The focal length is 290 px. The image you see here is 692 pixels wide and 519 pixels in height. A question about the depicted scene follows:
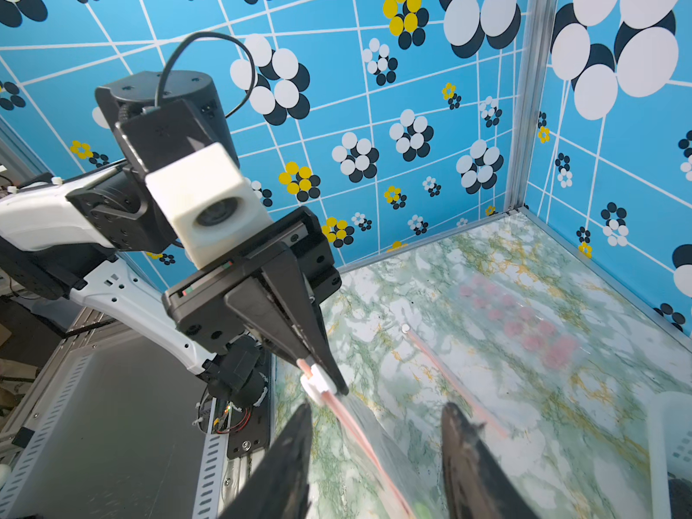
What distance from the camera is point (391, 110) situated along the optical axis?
0.617m

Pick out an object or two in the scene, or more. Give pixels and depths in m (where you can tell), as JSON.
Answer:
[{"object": "pink zipper strip", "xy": [355, 430]}, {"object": "white slider", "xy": [317, 382], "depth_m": 0.147}, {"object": "zip-top bag", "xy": [521, 328], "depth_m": 0.542}]

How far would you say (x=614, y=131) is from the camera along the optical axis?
48.6 centimetres

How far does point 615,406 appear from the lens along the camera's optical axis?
0.417 metres

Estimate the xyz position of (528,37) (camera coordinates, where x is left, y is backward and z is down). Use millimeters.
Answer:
(-381, -568, -433)

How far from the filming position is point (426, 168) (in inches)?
28.13

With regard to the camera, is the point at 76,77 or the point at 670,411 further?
the point at 76,77

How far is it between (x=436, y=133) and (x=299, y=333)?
640 mm

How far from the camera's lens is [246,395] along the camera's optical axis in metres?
0.539

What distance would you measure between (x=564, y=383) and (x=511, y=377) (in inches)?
3.16

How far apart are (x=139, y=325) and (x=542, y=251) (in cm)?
80.3

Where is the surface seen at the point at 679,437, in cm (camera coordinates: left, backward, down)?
(-41.1, -32.6, 20.6)

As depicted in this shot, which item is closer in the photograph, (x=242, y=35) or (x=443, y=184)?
(x=242, y=35)

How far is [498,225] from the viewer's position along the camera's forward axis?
29.97 inches

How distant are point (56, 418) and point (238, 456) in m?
0.451

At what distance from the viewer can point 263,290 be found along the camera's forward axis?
0.171 metres

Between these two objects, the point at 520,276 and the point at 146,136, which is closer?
the point at 146,136

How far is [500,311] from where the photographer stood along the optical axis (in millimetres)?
576
